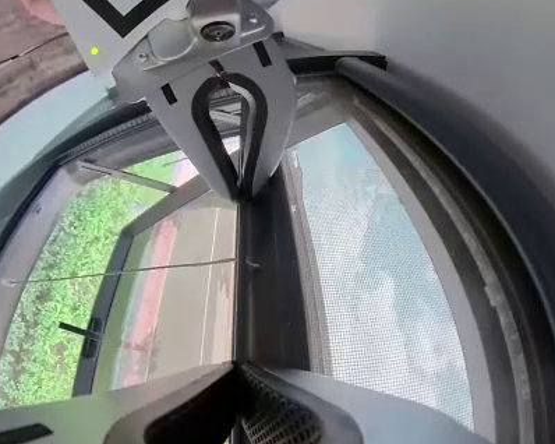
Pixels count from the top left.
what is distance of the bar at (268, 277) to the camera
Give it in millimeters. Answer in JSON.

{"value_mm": 126}

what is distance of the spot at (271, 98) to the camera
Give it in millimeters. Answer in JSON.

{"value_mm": 129}

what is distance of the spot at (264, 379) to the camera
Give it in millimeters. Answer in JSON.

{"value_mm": 75}

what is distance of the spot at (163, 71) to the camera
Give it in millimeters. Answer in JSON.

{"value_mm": 108}

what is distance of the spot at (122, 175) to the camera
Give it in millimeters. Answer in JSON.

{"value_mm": 511}

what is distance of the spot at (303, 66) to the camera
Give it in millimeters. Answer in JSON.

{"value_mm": 387}

